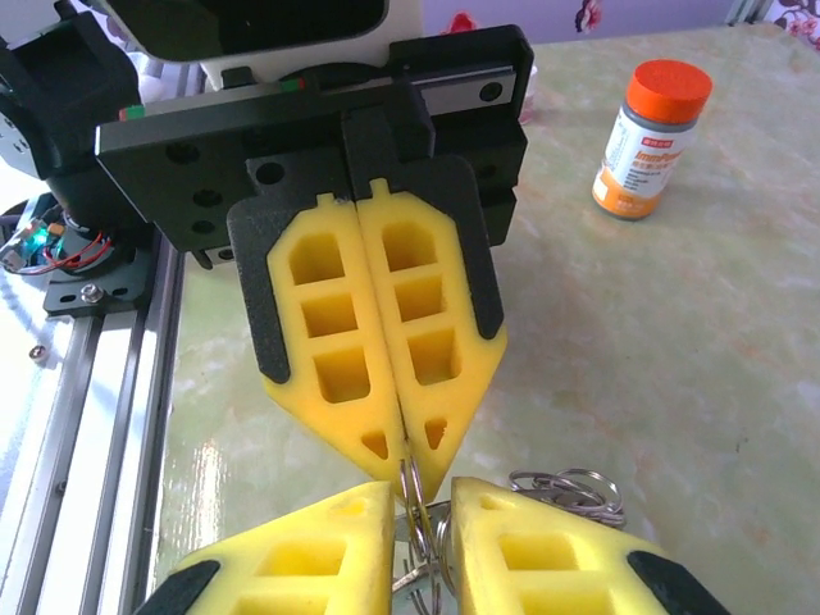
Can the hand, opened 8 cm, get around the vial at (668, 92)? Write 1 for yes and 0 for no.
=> 1
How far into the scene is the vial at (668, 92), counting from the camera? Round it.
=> 32 cm
